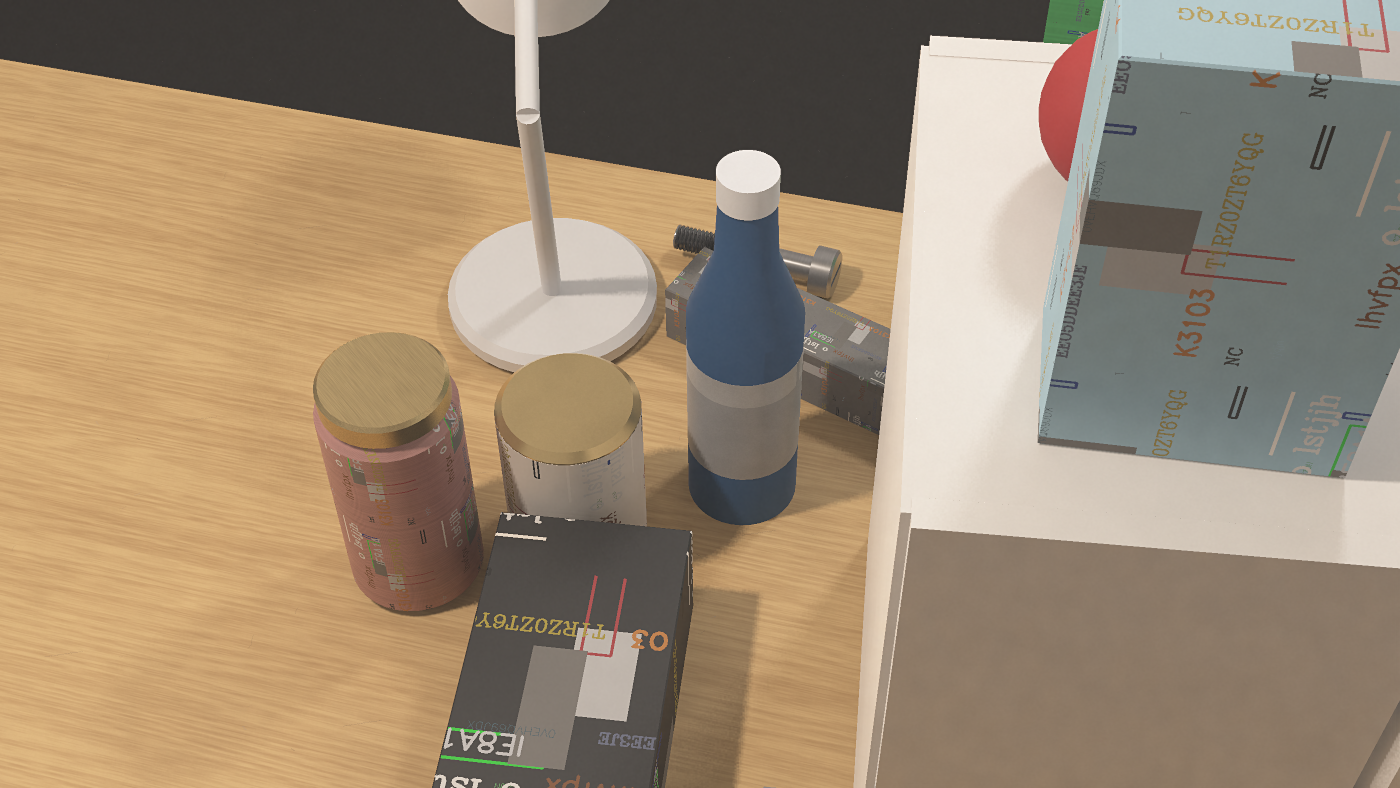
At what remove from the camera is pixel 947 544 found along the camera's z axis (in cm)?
57.4

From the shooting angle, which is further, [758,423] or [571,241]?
[571,241]

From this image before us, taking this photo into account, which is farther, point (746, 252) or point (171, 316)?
point (171, 316)

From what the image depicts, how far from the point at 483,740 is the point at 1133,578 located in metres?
0.36

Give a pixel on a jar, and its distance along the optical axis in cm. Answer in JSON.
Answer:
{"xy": [399, 470], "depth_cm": 85.9}

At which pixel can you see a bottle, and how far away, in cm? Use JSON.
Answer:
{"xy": [744, 354], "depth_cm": 88.5}

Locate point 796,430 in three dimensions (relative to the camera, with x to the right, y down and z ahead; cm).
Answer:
(5.1, 1.9, 95.8)

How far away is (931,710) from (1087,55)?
0.786 feet

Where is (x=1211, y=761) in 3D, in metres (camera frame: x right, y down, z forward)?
(0.185, 0.133, 0.654)

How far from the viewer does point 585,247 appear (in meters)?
1.11

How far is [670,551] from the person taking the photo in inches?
35.22

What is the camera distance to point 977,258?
651 mm

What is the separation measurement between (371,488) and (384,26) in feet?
5.80

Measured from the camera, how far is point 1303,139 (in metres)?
0.48

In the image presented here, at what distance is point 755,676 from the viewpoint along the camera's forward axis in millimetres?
925

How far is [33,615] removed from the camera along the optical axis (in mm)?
952

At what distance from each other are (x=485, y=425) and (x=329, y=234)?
0.19 metres

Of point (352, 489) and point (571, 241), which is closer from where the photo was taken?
point (352, 489)

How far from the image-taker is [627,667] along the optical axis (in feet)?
2.79
